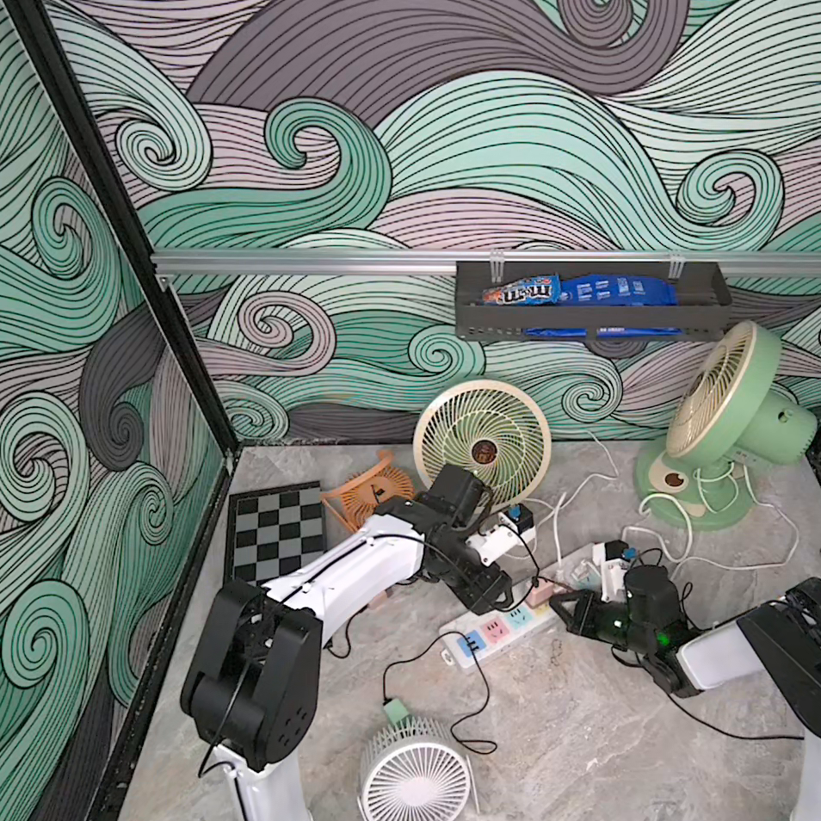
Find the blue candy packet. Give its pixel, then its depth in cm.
(577, 291), 94.2 cm
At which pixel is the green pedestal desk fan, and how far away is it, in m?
(734, 412), 0.878 m
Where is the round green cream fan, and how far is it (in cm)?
(499, 434), 103.4 cm
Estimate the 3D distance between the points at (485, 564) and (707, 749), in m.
0.398
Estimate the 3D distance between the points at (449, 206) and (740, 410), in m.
0.520
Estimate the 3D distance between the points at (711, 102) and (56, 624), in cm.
108.4
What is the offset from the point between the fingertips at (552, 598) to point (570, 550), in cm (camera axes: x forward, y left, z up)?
7.1, -3.6, 6.8
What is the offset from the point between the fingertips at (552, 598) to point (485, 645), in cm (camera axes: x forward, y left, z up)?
-4.1, 10.2, -6.2
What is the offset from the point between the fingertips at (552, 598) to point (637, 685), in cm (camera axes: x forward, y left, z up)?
-5.6, -11.9, -11.7
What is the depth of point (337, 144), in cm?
85.6
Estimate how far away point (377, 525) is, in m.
0.643
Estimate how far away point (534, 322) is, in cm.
91.7
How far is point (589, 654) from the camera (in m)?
0.945
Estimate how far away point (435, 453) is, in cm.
103.5
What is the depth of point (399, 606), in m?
1.002
